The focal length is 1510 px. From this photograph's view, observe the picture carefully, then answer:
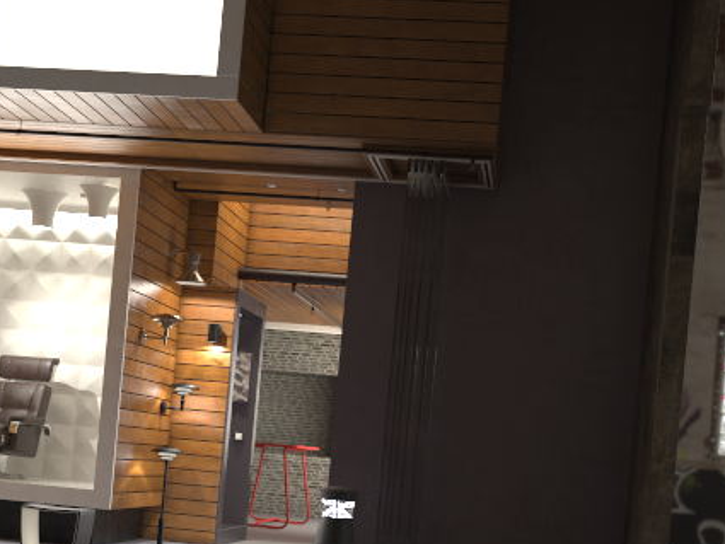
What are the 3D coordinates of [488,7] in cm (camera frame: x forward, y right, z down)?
(1048, 84, -175)

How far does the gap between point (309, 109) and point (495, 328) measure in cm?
231

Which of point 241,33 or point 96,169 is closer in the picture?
point 241,33

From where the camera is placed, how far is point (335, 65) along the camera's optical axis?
10.5m

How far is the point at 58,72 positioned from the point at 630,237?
4.45 m

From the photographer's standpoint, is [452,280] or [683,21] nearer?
[683,21]

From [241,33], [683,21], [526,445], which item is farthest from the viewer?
[526,445]

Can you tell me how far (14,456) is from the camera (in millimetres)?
13475

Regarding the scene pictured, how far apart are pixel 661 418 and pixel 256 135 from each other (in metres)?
3.41

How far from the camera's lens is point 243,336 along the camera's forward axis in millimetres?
14730

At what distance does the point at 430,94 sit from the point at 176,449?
3760mm

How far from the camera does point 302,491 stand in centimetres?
2103

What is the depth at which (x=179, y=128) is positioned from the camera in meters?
10.6

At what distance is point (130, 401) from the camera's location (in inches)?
474

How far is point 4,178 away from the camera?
12.4 meters

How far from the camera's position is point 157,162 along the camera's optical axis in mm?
11749

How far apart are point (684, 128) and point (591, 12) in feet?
8.07

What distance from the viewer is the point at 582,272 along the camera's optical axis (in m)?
11.6

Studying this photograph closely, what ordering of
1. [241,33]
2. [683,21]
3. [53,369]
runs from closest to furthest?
[241,33], [683,21], [53,369]

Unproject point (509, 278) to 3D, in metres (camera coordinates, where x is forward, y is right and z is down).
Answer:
(11.63, 1.11, 0.06)

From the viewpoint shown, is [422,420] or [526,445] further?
[526,445]

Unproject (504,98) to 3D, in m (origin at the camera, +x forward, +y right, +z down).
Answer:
(10.94, 0.99, -1.21)

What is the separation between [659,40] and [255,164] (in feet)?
10.4
